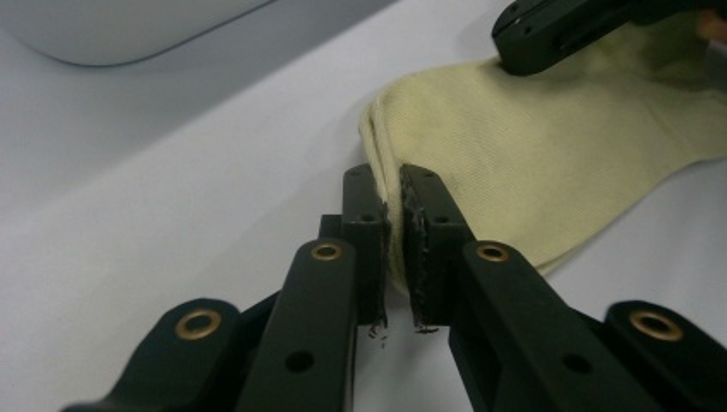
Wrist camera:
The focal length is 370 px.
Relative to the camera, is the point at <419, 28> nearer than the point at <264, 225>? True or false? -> False
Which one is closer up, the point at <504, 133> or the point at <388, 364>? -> The point at <388, 364>
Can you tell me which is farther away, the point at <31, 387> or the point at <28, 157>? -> The point at <28, 157>
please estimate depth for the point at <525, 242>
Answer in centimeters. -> 11.1 centimeters
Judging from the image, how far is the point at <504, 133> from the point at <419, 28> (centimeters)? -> 6.8 centimeters
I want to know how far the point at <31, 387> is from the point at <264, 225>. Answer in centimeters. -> 6.4 centimeters
